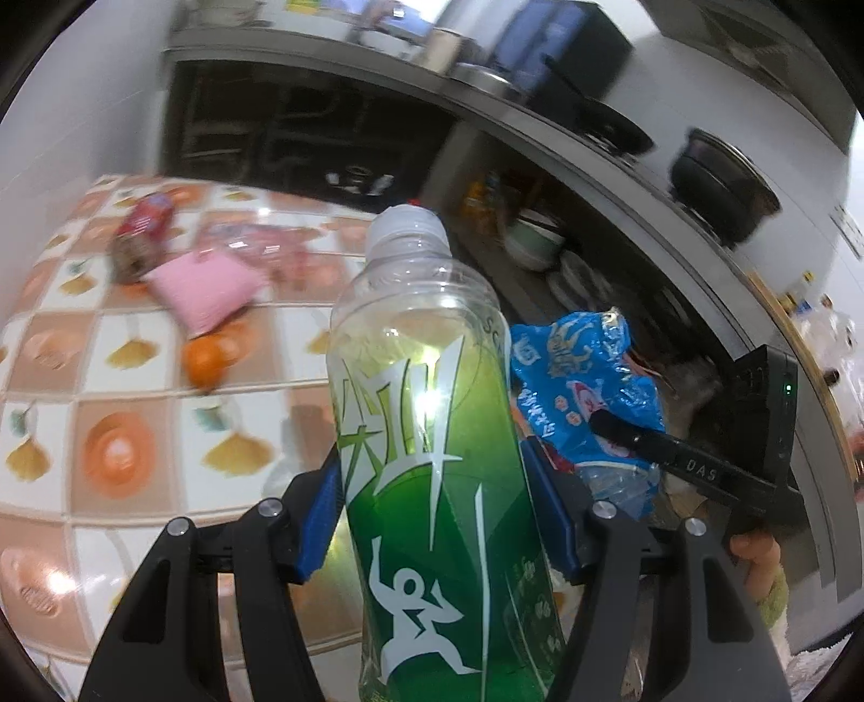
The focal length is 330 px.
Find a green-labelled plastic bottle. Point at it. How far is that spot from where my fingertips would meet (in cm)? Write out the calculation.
Where the fingertips would meet: at (431, 450), depth ≈ 13.1 cm
Green-labelled plastic bottle: at (457, 591), depth ≈ 6.8 cm
Ahead = object depth − fingertip depth = 6.8 − 13.1 = -6.3 cm
Right of the fingertips ≈ 0.6 cm
Down from the fingertips ≈ 2.1 cm
Total distance = √(ahead² + right² + down²) = √((-6.3)² + 0.6² + 2.1²) = 6.7 cm
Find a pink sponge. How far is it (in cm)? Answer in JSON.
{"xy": [208, 286], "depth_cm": 24.2}
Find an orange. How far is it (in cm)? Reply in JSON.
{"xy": [205, 362], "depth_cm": 20.4}
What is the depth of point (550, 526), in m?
0.080
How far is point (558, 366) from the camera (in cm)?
19.7
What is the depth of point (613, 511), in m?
0.071
